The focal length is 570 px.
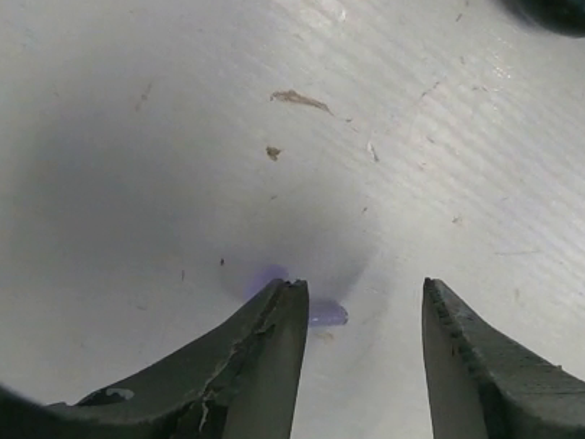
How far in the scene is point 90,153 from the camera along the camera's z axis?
155 millimetres

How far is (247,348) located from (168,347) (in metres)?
0.084

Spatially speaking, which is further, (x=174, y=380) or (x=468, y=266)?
(x=468, y=266)

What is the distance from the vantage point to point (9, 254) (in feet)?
0.526

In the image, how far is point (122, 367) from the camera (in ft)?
0.571

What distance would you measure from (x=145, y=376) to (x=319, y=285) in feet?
0.299

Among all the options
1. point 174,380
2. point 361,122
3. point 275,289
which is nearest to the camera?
point 174,380

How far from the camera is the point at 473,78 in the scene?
15.9 centimetres

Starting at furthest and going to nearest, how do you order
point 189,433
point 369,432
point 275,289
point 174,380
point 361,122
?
point 369,432 → point 361,122 → point 275,289 → point 174,380 → point 189,433

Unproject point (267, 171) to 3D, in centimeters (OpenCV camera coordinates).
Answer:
(-0.7, -1.4, 16.1)

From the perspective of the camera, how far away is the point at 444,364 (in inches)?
4.16

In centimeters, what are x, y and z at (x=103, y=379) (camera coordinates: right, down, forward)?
(-5.6, 4.7, 17.5)

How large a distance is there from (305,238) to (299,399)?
55 mm

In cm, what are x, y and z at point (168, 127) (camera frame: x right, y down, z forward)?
(-3.2, -2.4, 15.5)

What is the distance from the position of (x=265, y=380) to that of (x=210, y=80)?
0.084 metres

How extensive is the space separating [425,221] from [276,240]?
4.5cm

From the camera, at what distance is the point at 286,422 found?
0.130 meters

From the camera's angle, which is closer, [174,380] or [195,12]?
[174,380]

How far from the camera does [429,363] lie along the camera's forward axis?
131mm

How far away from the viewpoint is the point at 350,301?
6.92 inches

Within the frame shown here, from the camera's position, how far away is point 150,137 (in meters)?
0.155

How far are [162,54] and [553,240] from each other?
0.131 m

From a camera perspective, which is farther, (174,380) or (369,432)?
(369,432)
